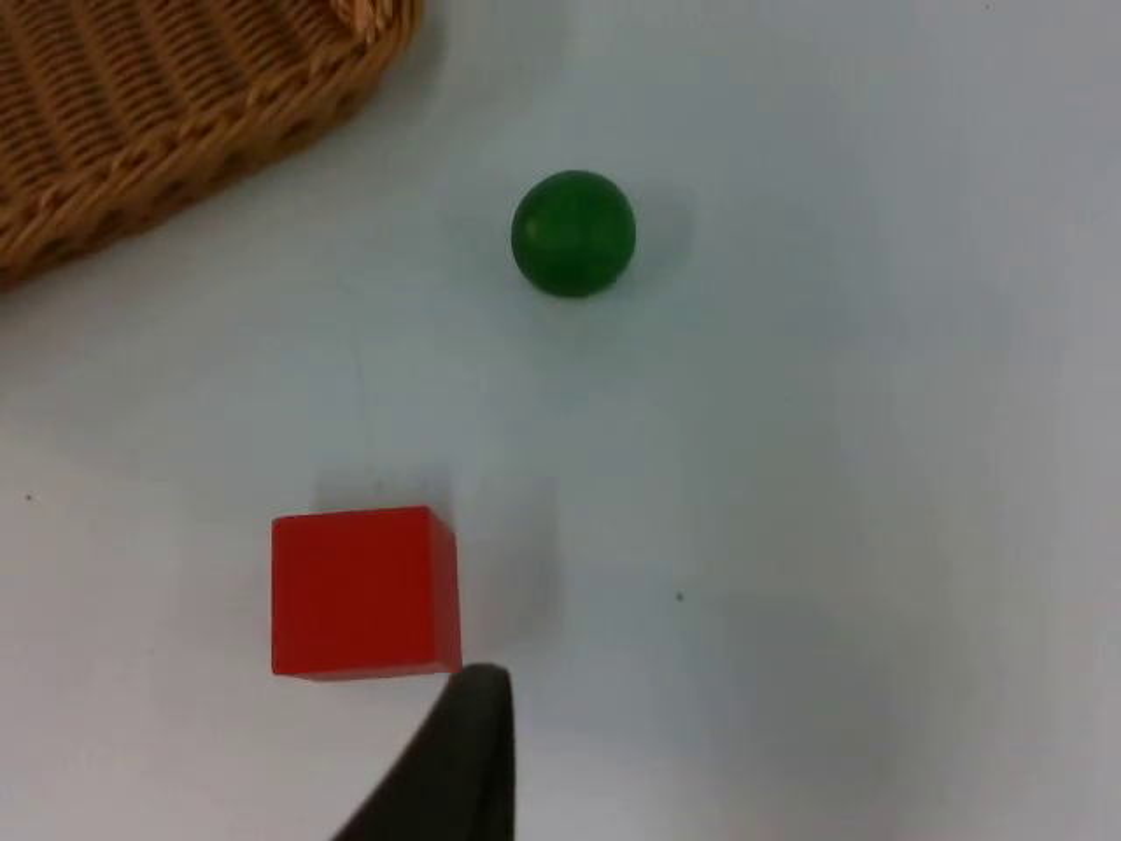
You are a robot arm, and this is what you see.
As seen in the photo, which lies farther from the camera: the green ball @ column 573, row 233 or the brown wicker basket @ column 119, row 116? brown wicker basket
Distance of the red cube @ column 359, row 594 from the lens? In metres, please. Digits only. 0.317
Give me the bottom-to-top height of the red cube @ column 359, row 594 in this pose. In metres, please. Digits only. 0.050
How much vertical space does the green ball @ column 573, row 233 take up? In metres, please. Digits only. 0.039
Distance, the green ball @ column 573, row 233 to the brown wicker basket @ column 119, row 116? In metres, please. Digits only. 0.189
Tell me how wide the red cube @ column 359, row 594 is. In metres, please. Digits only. 0.058
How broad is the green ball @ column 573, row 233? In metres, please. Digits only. 0.041
